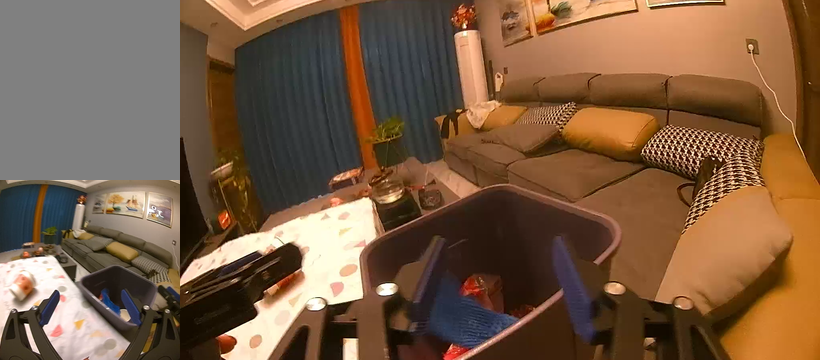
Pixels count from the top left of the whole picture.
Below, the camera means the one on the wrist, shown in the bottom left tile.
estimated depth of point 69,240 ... 220.2 centimeters
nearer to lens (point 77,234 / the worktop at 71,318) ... the worktop at 71,318
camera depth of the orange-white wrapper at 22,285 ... 17.6 centimeters
